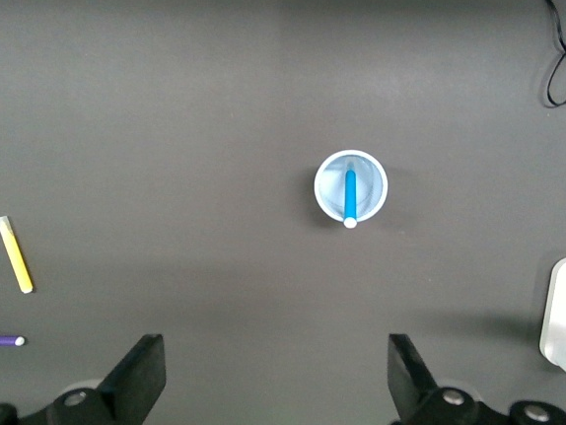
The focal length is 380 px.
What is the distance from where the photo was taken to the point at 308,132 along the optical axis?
56.6 cm

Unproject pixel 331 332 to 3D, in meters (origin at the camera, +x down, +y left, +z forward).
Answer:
(0.194, -0.079, 0.613)

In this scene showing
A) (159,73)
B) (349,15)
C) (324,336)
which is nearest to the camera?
(349,15)

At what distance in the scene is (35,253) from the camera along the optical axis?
2.124 ft

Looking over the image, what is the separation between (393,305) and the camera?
0.594 m

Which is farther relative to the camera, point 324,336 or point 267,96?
point 324,336

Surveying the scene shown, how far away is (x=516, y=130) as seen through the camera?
53.3 centimetres

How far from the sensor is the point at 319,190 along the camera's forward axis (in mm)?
509

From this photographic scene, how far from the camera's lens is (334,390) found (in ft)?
2.061

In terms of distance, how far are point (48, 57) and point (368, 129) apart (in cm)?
49.9

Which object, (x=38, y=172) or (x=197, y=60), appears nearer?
(x=197, y=60)

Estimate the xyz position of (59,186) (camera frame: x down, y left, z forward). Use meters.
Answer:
(-0.041, 0.361, 0.623)

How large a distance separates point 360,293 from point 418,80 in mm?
329

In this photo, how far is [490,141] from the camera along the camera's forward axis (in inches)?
21.22

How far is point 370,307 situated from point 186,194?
0.338m

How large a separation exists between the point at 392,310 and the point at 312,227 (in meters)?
0.184

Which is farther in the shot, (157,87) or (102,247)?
(102,247)

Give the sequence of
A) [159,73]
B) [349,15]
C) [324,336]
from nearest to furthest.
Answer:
[349,15] < [159,73] < [324,336]

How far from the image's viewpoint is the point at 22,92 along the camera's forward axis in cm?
60.4

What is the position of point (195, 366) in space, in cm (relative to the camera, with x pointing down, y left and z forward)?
(26.1, 14.8, 64.9)

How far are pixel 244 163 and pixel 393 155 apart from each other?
0.224m

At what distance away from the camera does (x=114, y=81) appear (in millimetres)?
585

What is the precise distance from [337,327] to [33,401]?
22.41 inches
